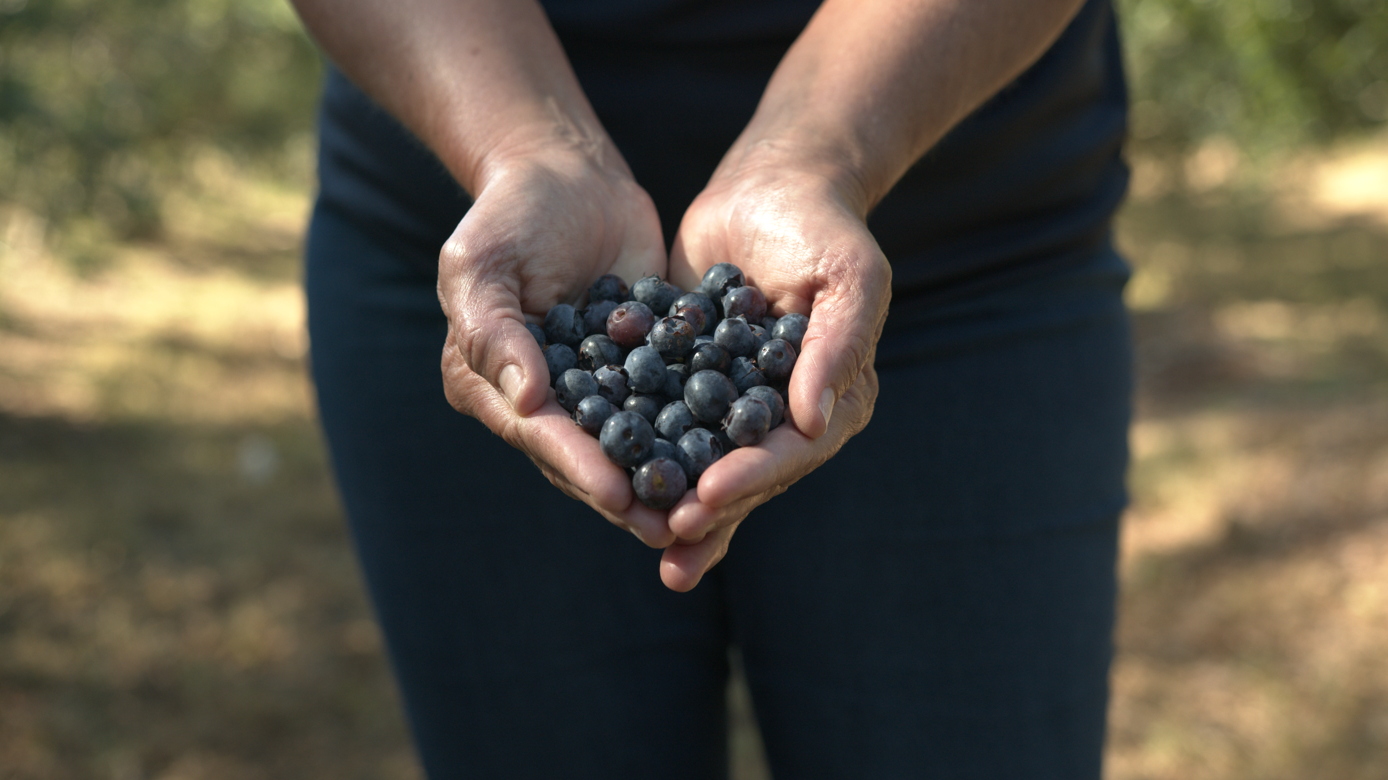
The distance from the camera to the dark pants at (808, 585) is 28.5 in.
